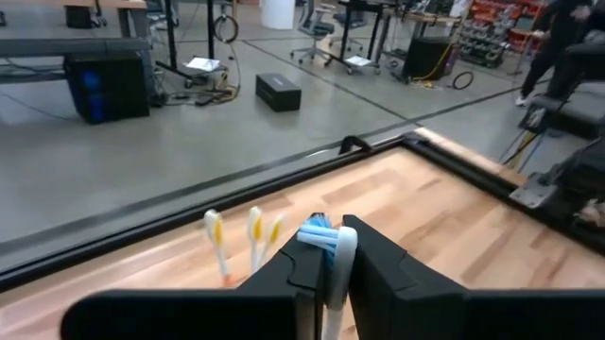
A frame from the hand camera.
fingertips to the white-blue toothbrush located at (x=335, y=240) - 28 mm
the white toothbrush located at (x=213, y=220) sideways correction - left 92 mm
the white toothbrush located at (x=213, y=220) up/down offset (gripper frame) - down 77 mm
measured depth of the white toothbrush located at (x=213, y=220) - 271 mm
